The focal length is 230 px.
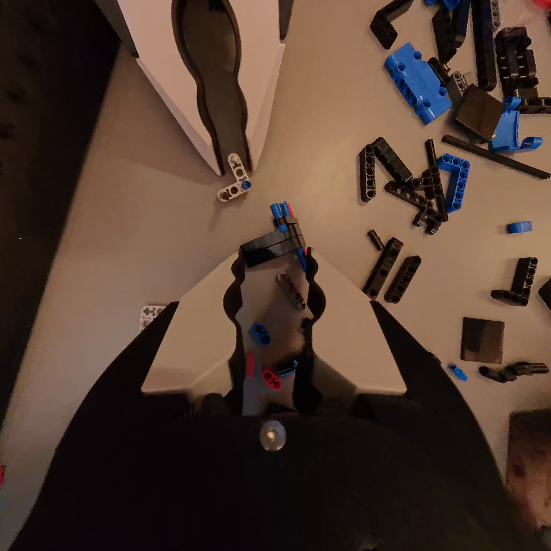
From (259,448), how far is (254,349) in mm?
113

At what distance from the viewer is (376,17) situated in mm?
167

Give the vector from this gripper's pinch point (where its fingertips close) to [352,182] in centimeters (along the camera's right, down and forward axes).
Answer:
(5.6, -5.3, 1.8)

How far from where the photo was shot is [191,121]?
12.4 cm

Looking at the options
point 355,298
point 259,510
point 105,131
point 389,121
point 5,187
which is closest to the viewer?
point 259,510

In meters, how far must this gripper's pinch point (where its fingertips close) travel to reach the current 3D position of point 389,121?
0.135

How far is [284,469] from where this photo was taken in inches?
1.75

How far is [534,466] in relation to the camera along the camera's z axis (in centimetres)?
16.0

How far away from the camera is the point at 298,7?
169mm

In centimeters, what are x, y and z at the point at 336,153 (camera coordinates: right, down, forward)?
(4.5, -9.0, 17.0)

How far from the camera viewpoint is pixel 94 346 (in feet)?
0.479

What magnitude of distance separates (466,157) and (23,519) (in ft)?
1.264

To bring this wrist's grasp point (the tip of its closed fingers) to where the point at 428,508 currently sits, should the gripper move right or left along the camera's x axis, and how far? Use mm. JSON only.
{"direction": "right", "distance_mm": 26}

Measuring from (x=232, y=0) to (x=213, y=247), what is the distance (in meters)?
0.116

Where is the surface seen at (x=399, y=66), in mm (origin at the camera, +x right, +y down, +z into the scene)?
(91, -155, 171)

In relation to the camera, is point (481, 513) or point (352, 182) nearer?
point (481, 513)

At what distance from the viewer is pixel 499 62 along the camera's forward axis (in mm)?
186

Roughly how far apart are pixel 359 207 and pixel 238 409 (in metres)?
0.165

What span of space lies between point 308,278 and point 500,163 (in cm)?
19.1

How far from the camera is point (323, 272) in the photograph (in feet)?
0.365

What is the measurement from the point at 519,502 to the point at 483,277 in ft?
0.530

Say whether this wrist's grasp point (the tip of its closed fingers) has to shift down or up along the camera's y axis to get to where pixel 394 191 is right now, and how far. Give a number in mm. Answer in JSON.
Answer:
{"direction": "up", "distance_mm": 46}

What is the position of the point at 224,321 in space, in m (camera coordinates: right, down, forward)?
(-0.018, 0.016, 0.083)

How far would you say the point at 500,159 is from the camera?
0.594 feet

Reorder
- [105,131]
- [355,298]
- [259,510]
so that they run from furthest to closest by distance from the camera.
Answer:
[105,131] > [355,298] > [259,510]

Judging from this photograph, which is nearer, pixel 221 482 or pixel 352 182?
pixel 221 482

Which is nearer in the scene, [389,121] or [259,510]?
[259,510]
